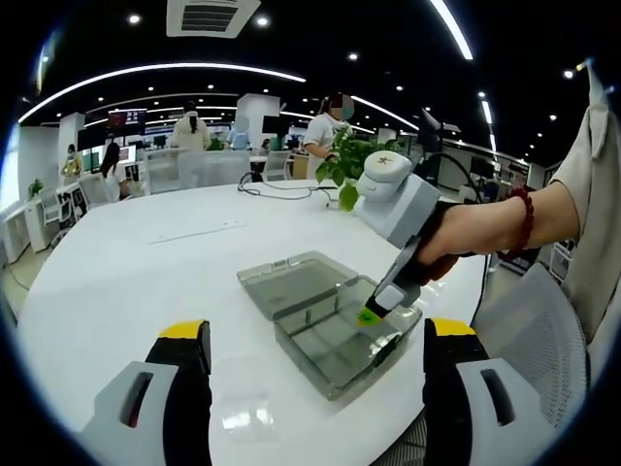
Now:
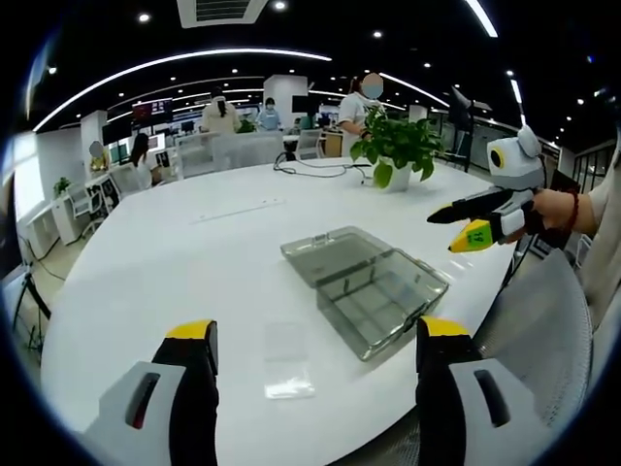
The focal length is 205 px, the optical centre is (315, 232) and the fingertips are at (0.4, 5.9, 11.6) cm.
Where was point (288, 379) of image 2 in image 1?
[249, 419]
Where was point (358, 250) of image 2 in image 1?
[321, 278]
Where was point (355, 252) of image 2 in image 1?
[318, 280]
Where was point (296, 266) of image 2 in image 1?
[253, 295]
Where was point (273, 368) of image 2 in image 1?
[232, 406]
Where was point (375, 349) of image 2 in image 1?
[342, 388]
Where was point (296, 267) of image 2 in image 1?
[253, 297]
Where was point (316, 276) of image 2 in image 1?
[275, 307]
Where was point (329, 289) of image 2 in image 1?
[288, 323]
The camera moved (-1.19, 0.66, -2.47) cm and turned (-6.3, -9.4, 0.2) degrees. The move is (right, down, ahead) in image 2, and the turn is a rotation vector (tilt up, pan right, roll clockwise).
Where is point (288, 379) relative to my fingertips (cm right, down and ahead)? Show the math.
Same point in image 1: (249, 419)
Lens distortion: too large to triangulate
Depth by eye ≈ 18.0 cm
Right of the camera ≈ -2.9 cm
Down from the camera ≈ 16.1 cm
Offset = (right, down, depth) - fingertips = (-2.9, 16.1, 18.0) - (0.4, 5.9, 11.6) = (-3.3, 10.2, 6.4) cm
Would closing now pinch that exact spot? no
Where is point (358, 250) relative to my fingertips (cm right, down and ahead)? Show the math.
Same point in image 1: (321, 278)
Lens distortion: small
Without the rotation = (321, 278) rotated by (6.3, 9.4, -0.2) degrees = (355, 255)
Shift in y = 255 - 250 = 5 px, too small to triangulate
Depth by eye ≈ 34.8 cm
Right of the camera ≈ 7.5 cm
Down from the camera ≈ 3.3 cm
Offset = (right, down, depth) - fingertips = (7.5, 3.3, 34.8) - (0.4, 5.9, 11.6) = (7.1, -2.6, 23.2) cm
Would closing now pinch that exact spot? no
